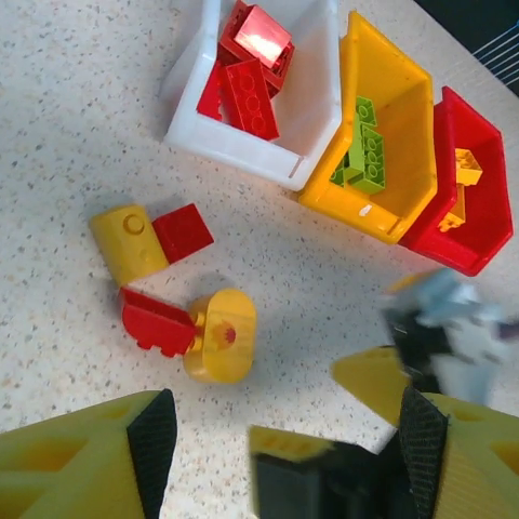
The actual distance between the yellow bin at x=377, y=72 and the small red square plastic brick at x=181, y=229 is close to 27.7 centimeters.
In reality, the small red square plastic brick at x=181, y=229 is 3.4 centimeters wide.
For the yellow plastic cylinder brick at x=125, y=237, the width is 3.5 centimeters.
